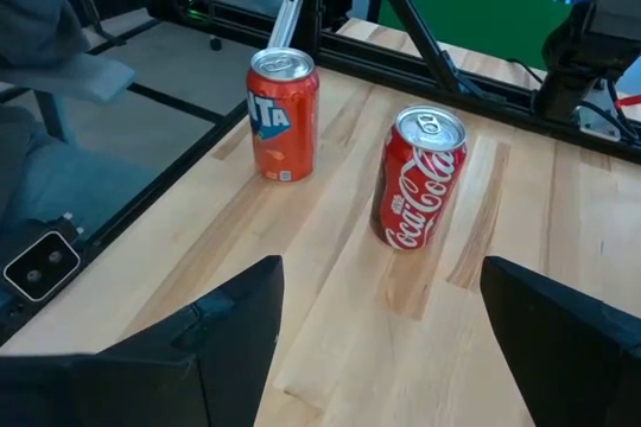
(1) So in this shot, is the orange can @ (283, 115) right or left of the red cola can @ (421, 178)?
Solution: Left.
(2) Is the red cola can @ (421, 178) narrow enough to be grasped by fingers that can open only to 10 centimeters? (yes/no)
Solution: Yes.
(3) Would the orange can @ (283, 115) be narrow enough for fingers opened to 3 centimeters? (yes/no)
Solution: No.
